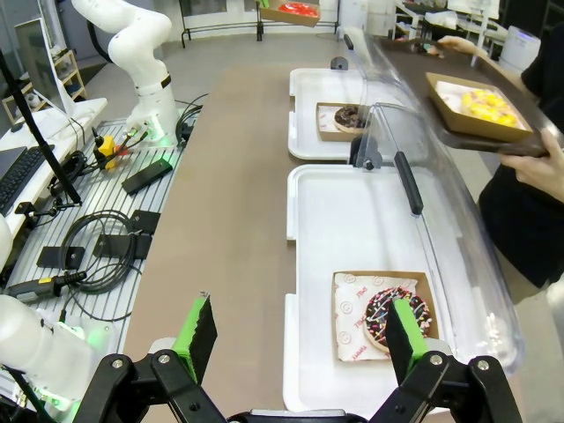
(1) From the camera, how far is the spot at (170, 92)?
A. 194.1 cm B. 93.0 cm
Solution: B
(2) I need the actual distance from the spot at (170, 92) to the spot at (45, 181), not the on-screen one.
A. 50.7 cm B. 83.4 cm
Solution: A
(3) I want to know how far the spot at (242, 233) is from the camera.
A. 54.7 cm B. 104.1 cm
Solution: A
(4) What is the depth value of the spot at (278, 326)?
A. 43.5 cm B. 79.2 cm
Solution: A
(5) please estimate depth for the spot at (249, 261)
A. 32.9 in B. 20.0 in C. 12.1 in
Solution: B
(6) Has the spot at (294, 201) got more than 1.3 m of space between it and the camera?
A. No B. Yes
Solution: A
